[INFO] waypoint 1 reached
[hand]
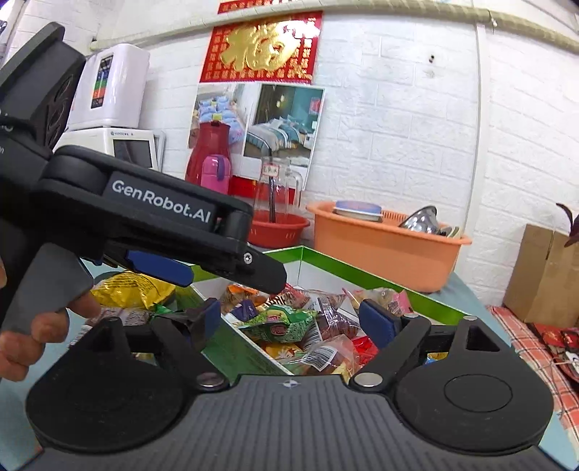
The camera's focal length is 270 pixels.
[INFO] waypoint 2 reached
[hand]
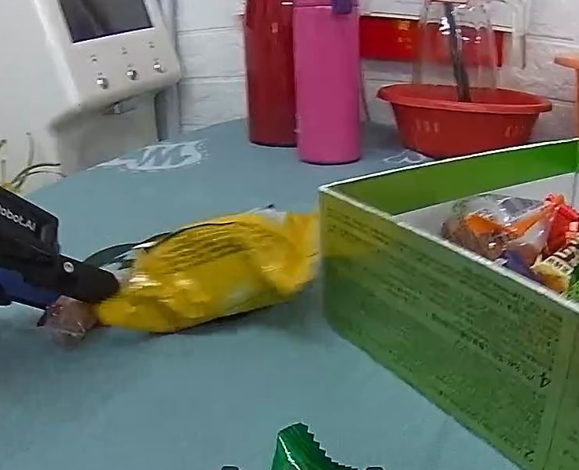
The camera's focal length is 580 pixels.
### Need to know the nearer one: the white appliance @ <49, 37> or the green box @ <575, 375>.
The green box.

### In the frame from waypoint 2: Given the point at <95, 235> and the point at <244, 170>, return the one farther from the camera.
The point at <244, 170>.

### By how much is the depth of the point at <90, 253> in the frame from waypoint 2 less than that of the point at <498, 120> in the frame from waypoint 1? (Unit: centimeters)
13.6 centimetres.

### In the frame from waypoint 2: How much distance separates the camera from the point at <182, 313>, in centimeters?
27.0 centimetres.

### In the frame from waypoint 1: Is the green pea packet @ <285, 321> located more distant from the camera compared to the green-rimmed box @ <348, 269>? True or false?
False.

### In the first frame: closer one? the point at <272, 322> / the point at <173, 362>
The point at <173, 362>.

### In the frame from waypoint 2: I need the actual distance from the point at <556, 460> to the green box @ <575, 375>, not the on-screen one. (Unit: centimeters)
3.4 centimetres.

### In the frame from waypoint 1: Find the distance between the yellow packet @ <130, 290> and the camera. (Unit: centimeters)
26.3 centimetres.

